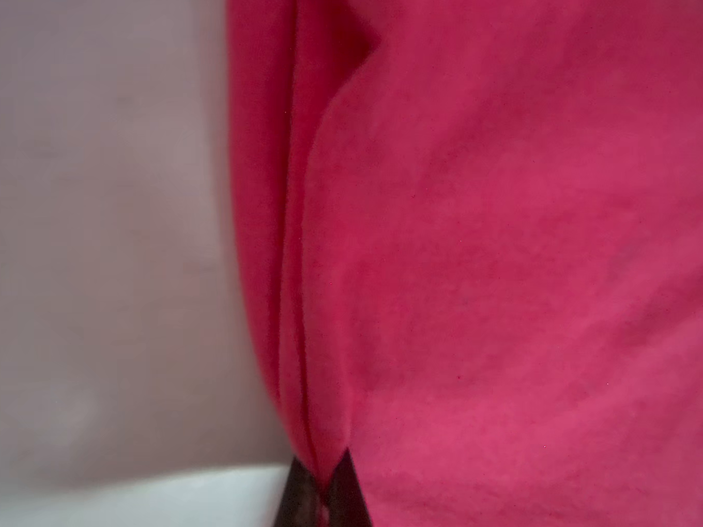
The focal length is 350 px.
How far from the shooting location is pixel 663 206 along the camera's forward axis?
0.310 ft

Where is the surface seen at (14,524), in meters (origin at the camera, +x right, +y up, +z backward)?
(-0.078, -0.056, -0.071)

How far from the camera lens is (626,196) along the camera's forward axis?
0.089 meters

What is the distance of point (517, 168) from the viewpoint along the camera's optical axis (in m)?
0.076

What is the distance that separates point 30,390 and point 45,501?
0.028 metres

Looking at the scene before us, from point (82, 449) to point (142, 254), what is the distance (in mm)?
46

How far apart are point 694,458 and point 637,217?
0.337 ft

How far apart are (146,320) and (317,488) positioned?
0.172ft

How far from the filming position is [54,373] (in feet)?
0.217

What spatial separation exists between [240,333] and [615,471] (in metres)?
0.126

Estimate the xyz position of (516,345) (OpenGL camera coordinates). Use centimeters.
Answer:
(4.1, -1.9, -9.2)

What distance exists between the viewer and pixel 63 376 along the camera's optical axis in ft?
0.220

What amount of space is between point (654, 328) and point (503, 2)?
0.093 meters

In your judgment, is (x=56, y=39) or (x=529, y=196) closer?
(x=56, y=39)

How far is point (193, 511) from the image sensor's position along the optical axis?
8.8 centimetres

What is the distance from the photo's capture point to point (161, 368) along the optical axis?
0.245 ft

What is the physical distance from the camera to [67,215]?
0.196ft

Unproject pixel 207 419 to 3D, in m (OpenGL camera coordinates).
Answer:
(-0.036, -0.036, -0.083)

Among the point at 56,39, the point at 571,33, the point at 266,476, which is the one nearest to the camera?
the point at 56,39

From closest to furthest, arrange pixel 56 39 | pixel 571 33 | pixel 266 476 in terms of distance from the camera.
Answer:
pixel 56 39
pixel 571 33
pixel 266 476

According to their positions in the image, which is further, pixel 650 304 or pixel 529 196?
pixel 650 304

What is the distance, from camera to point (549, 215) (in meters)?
0.083

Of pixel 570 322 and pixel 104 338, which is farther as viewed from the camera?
pixel 570 322
